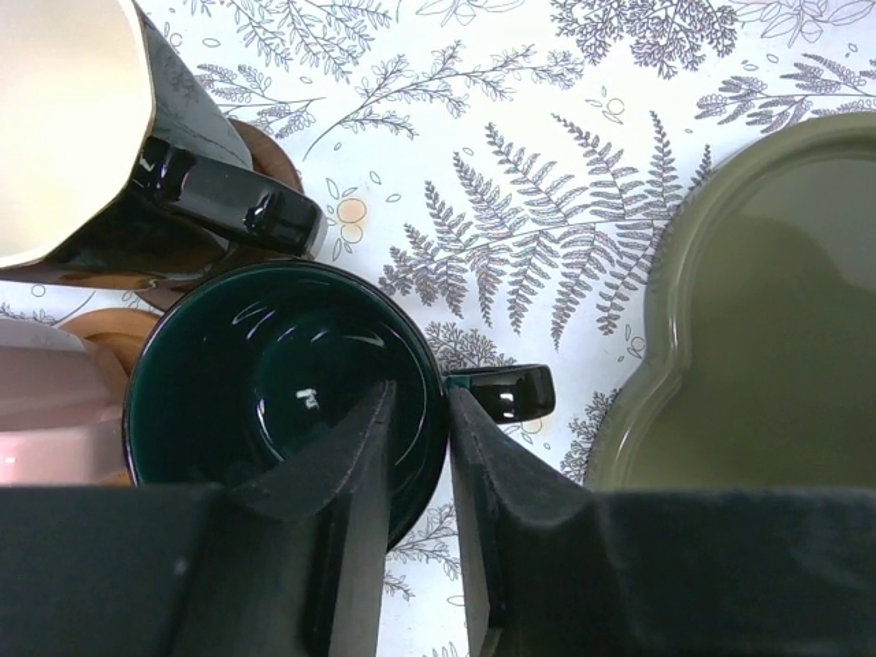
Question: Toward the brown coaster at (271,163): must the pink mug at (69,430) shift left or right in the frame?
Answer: right

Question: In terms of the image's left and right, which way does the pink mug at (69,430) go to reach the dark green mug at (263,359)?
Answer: right

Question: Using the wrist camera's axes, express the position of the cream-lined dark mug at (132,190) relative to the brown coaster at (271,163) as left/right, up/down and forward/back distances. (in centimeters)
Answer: 0.1 left; 4.1 down; 10.8 back

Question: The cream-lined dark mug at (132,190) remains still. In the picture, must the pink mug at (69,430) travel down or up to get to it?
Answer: up

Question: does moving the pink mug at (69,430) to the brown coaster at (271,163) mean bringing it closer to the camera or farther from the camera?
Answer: farther

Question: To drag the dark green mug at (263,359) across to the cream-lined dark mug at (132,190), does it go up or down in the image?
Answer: up

